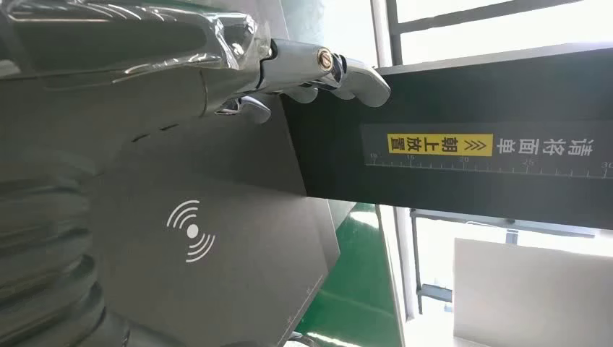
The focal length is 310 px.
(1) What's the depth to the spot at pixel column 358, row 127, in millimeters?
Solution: 309 mm.
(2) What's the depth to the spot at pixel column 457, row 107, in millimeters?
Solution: 253 mm.
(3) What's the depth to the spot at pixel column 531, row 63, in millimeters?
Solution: 214 mm.
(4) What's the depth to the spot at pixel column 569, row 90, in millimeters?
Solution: 211 mm.
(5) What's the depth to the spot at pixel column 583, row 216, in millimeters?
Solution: 244 mm.
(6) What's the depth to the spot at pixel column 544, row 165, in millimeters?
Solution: 240 mm.
